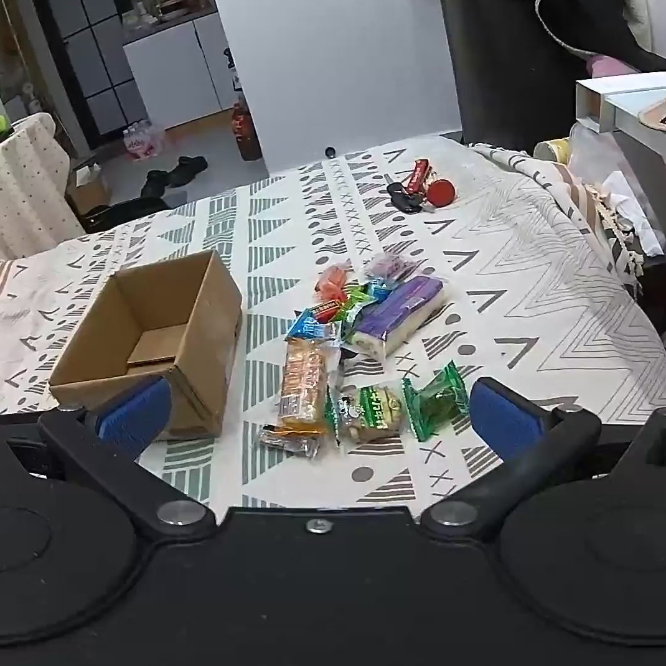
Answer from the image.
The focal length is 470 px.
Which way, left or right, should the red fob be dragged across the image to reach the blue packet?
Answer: Left.
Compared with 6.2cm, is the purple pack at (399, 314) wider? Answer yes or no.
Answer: No.
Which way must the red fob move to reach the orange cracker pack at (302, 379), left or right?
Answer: Left.
